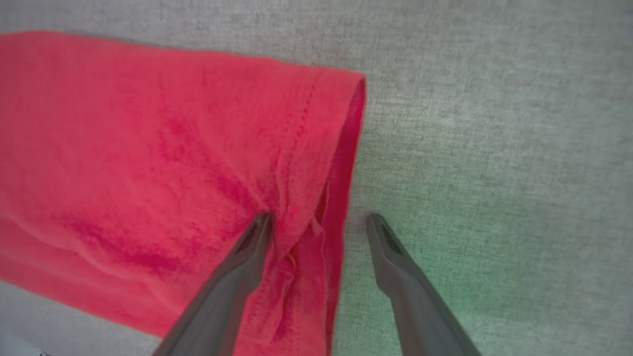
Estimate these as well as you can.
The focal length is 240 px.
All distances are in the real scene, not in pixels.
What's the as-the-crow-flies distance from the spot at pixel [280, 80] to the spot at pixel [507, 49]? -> Estimated: 7.6 centimetres.
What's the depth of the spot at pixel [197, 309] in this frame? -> It's roughly 6.1 centimetres from the lens.
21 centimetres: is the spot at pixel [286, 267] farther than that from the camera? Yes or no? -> No.
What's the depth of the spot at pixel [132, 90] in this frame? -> Roughly 9.7 centimetres.
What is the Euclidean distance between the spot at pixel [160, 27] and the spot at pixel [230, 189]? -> It comes to 7.3 centimetres.
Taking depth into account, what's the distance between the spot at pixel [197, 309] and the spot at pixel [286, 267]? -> About 4.0 centimetres, straight-line.
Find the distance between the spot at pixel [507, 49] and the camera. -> Roughly 7.8 centimetres from the viewpoint.
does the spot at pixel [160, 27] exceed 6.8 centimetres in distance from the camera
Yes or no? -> Yes.
